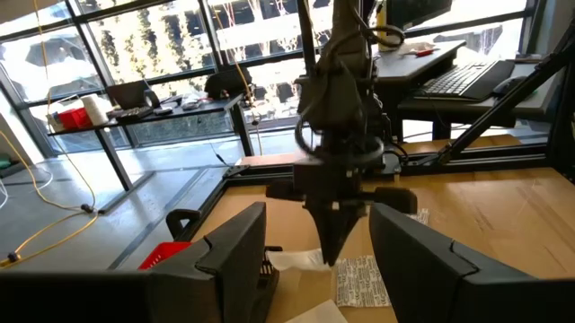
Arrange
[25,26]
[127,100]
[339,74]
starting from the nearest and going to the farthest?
1. [339,74]
2. [127,100]
3. [25,26]

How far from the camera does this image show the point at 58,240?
88.03 inches

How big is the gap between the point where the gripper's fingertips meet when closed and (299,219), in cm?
48.1

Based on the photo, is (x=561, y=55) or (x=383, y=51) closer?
(x=561, y=55)

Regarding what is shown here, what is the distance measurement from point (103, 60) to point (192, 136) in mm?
1356

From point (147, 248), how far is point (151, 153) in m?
1.951

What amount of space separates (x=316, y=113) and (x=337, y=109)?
2.1cm

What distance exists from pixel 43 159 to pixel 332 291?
5014mm

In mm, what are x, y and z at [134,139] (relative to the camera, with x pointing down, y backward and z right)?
(-318, -3679, -1984)

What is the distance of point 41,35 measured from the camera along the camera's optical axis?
127.51 inches

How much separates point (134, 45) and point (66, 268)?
2.481m

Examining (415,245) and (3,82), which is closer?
(415,245)

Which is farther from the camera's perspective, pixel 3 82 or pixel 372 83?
pixel 3 82

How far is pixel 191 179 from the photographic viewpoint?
2757mm

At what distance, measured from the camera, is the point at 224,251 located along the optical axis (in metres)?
0.067

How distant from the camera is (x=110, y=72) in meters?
3.457

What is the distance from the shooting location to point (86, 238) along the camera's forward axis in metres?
2.201

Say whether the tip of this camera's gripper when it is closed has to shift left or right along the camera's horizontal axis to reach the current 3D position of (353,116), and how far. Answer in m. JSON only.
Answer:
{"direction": "right", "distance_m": 0.054}

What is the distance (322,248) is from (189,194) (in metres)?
2.346

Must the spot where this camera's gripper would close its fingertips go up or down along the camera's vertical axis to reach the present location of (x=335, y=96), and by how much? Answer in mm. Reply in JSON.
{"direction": "up", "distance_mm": 89}

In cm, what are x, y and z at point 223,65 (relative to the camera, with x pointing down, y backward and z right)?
(-109.0, -320.7, -74.0)

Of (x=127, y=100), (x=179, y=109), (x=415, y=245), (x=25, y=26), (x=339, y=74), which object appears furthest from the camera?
(x=25, y=26)

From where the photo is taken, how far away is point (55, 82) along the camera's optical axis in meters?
3.559

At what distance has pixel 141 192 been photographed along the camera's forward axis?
8.967ft

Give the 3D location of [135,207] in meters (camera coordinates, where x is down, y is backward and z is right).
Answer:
(0.373, -2.489, -1.335)

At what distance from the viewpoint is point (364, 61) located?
35.9 centimetres

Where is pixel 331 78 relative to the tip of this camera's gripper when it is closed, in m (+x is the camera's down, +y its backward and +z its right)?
(-0.109, -0.194, 0.033)
